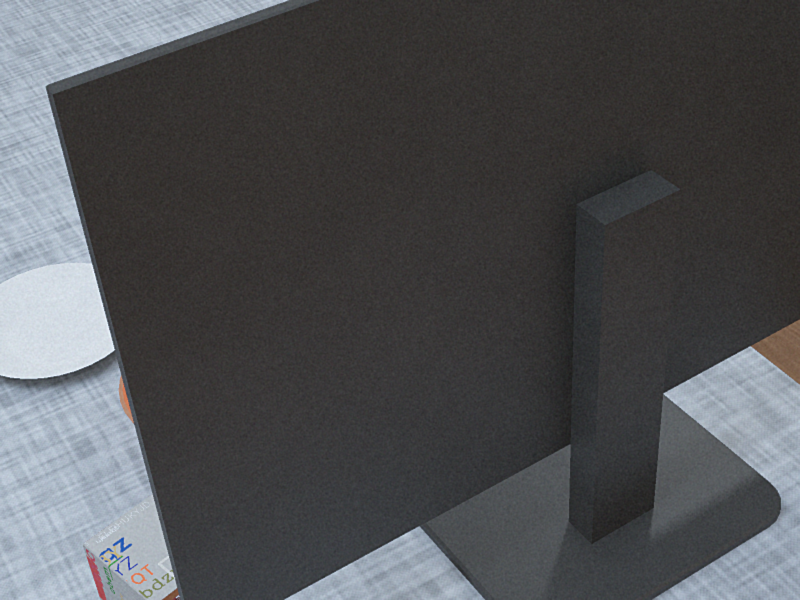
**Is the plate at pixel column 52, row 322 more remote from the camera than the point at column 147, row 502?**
yes

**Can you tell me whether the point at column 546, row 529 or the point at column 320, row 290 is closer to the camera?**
I'd say the point at column 320, row 290.

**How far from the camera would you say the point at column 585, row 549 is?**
Around 36.4 inches.

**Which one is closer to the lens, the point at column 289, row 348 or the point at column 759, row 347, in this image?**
The point at column 289, row 348 is nearer.

